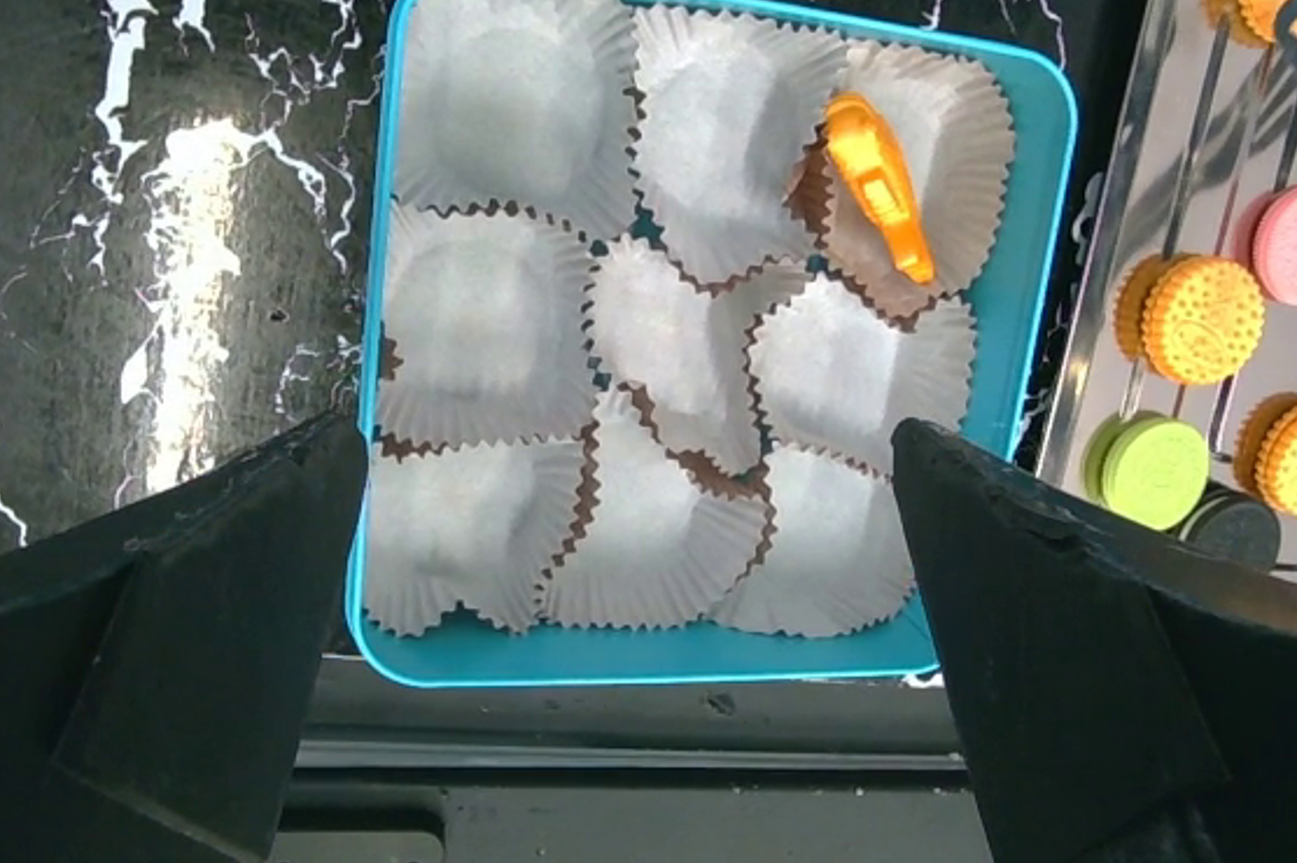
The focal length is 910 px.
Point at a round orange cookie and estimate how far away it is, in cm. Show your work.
Pixel: (1204, 309)
Edges: (1202, 257), (1202, 383)
Apparent span = 383 - 257 = 126 px
Physical span ≈ 4.7 cm
Distance from the camera = focal length × physical span / apparent span = 910 × 4.7 / 126 = 33.9 cm
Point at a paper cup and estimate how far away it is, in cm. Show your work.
Pixel: (738, 87)
Edges: (638, 145), (805, 145)
Apparent span = 805 - 638 = 167 px
Physical span ≈ 4.9 cm
Distance from the camera = focal length × physical span / apparent span = 910 × 4.9 / 167 = 26.7 cm
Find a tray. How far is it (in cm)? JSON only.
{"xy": [1218, 129], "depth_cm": 32.9}
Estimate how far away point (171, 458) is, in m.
0.26
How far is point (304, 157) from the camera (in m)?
0.26
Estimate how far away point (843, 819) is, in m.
0.34
